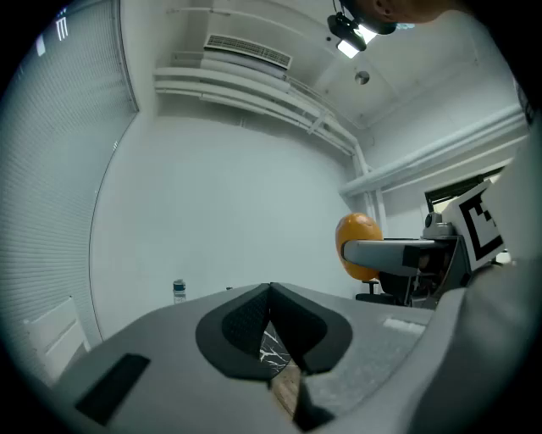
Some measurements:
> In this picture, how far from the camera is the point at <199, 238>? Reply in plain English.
The point at <199, 238> lies at roughly 1.0 meters from the camera.
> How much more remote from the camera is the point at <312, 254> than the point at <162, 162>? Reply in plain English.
Seen from the camera, the point at <312, 254> lies further off than the point at <162, 162> by about 0.5 meters.
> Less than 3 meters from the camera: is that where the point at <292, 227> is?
yes
